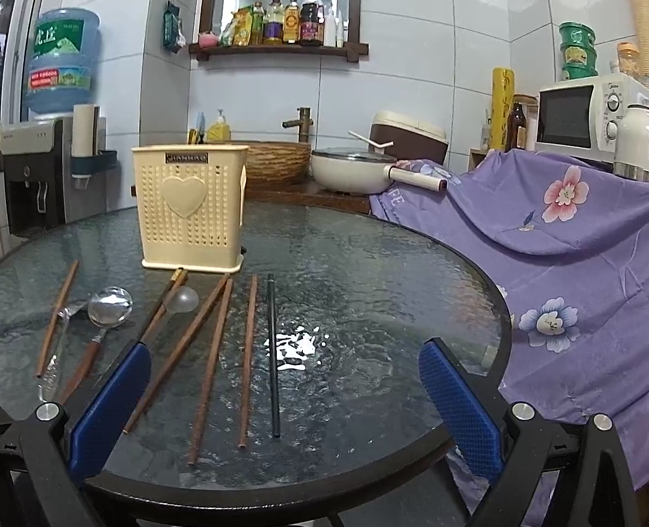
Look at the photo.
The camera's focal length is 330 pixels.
- The spot at pixel x=346, y=195 and the spot at pixel x=380, y=358: which is further from the camera?
A: the spot at pixel x=346, y=195
B: the spot at pixel x=380, y=358
- A
